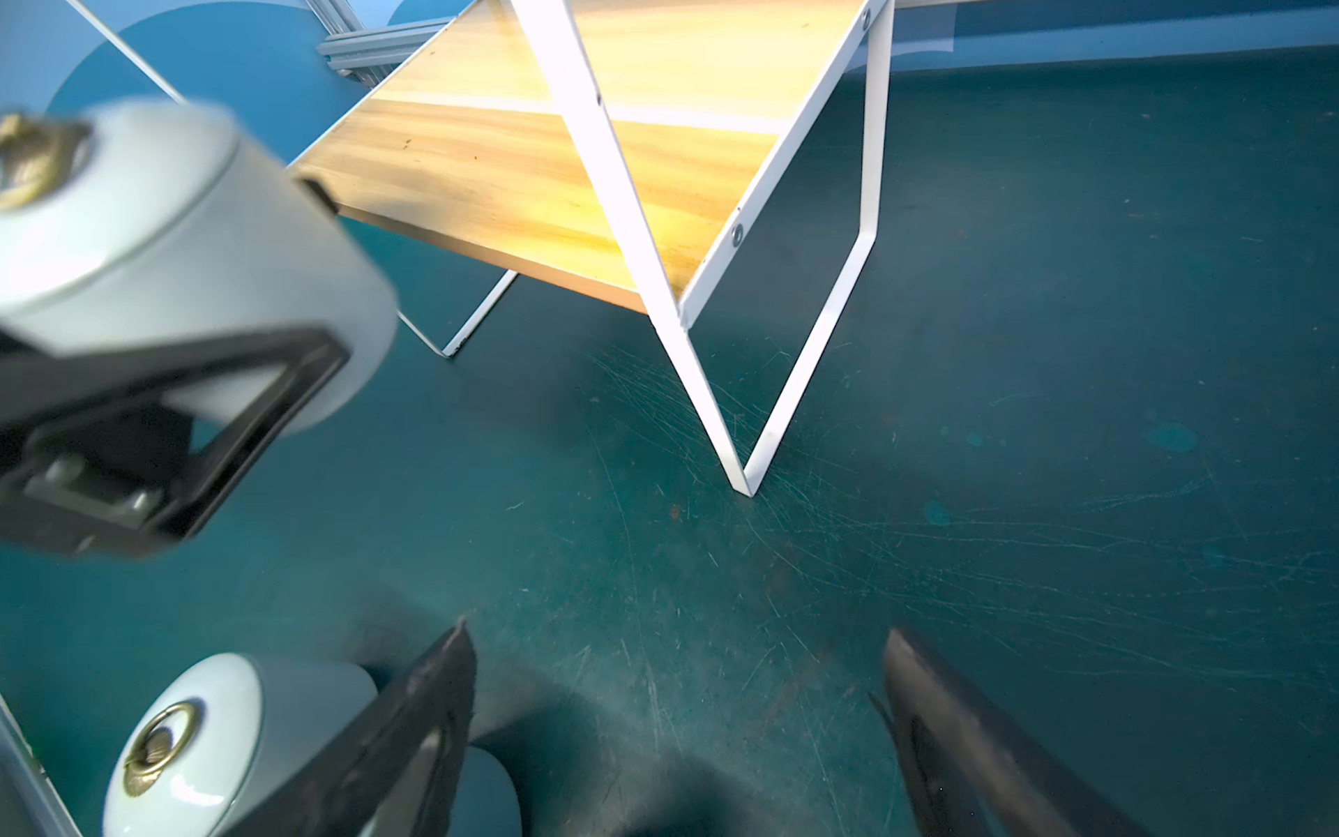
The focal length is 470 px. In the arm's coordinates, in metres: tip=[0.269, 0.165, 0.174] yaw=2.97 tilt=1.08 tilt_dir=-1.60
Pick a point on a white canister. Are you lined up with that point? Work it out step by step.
White canister: at (178, 242)
Where the gripper would land if it went straight down: (756, 714)
Error right in the picture ≈ -0.114 m
Error up in the picture ≈ 0.086 m
Picture right, in the arm's axes = (cos(yaw), sin(yaw)) = (cos(2.97), sin(2.97)) = (-0.985, 0.171)
Picture up, in the arm's axes = (-sin(yaw), cos(yaw)) = (-0.171, -0.985)
Move = error right · picture right + error up · picture up = -0.114 · (-0.985, 0.171) + 0.086 · (-0.171, -0.985) = (0.098, -0.104) m
Goal = tip + move = (0.269, 0.165) + (0.098, -0.104) = (0.367, 0.061) m
Distance to move = √(0.098² + (-0.104)²) = 0.143 m
Lined up (within 0.02 m)? 0.143 ≥ 0.02, so no
